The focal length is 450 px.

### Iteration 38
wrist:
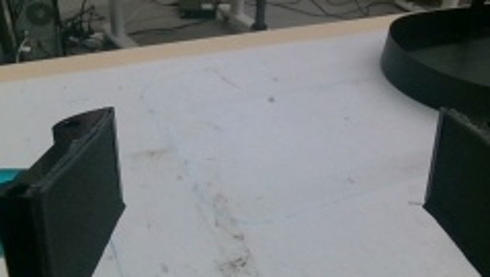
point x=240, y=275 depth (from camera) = 20.8 cm
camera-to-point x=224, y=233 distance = 22.9 cm

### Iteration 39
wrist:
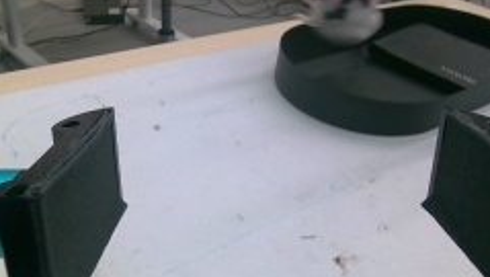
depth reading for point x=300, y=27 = 41.2 cm
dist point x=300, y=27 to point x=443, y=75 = 13.6 cm
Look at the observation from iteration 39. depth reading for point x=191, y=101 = 34.4 cm
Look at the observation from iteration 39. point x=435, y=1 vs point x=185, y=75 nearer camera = point x=185, y=75
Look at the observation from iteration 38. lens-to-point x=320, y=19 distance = 216.3 cm
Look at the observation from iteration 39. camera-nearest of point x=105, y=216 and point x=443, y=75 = point x=105, y=216
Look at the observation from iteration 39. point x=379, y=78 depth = 41.3 cm
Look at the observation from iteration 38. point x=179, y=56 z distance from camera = 40.0 cm
